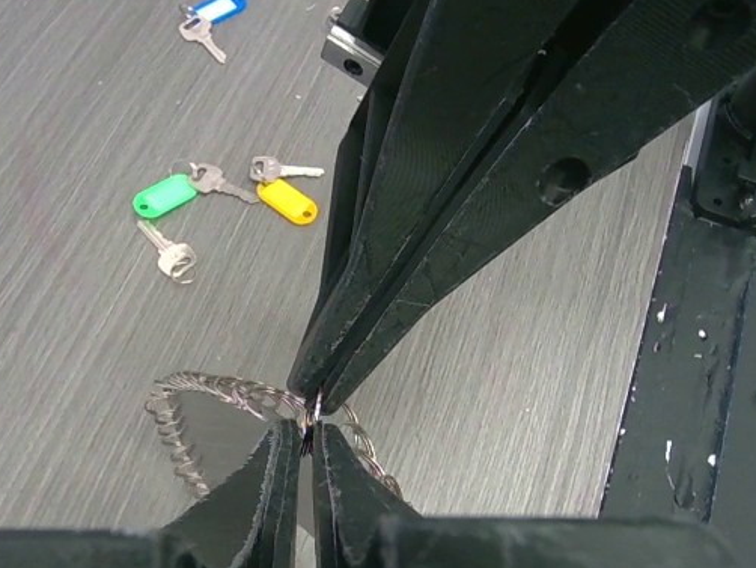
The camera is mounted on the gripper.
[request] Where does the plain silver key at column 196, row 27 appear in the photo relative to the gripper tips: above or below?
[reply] above
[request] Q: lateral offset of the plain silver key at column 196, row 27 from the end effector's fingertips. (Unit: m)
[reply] left: 0.089 meters
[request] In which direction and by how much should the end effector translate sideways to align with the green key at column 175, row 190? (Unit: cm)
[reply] left: 9.2 centimeters
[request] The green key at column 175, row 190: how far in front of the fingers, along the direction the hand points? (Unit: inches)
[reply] 10.7 inches
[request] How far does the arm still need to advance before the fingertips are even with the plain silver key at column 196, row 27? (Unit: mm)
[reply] 422 millimeters
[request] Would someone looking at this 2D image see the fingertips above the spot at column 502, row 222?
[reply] no
